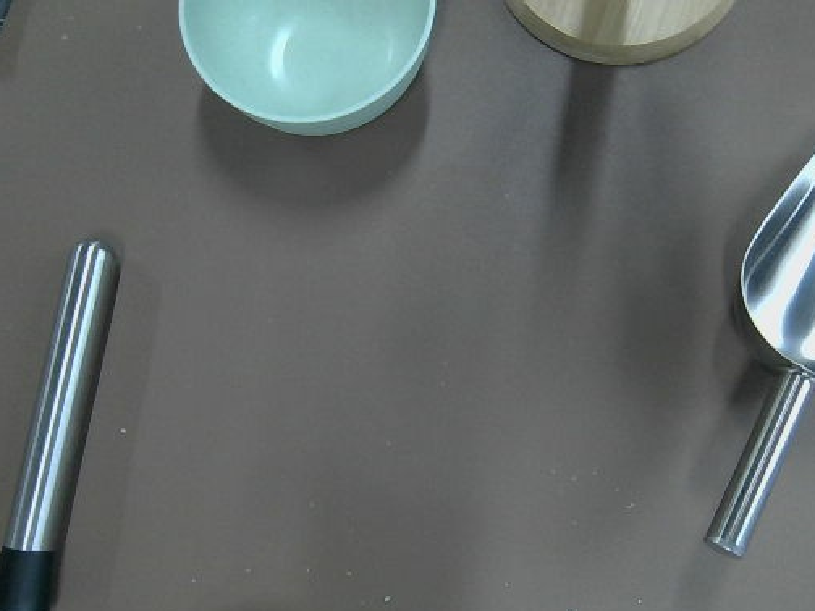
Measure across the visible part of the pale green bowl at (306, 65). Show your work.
Actual span ~ 11.5 cm
Opposite edges: (196, 67), (418, 67)
Span in pixels = 418 - 196 = 222 px
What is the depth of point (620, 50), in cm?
42.3
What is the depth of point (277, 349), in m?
0.421
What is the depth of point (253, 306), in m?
0.425
